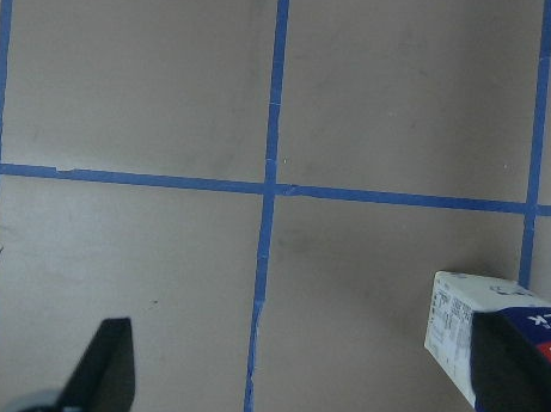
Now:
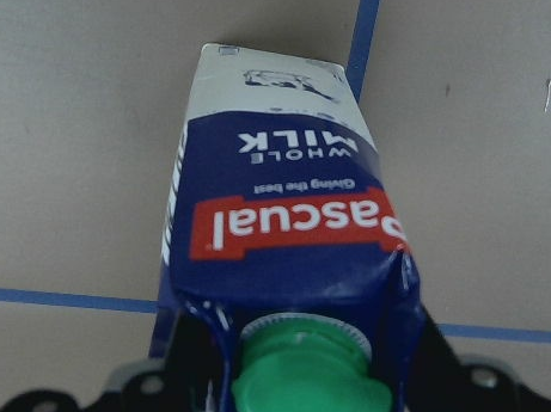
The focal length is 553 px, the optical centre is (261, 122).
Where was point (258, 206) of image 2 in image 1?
out of view
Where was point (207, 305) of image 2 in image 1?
moved
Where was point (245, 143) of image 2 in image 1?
[535, 321]
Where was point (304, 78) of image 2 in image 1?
[519, 289]
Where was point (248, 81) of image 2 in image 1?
[498, 292]
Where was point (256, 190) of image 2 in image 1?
out of view
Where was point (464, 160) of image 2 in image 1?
out of view
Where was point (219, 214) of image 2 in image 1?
out of view
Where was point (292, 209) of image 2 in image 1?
out of view
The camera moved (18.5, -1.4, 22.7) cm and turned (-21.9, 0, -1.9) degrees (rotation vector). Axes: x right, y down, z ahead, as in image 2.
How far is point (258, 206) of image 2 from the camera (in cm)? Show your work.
Same point in image 1: out of view, so can't triangulate
Estimated depth ≈ 14.0 cm
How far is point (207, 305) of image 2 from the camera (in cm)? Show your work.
Same point in image 1: it moved, so can't triangulate
Estimated depth ≈ 12.3 cm
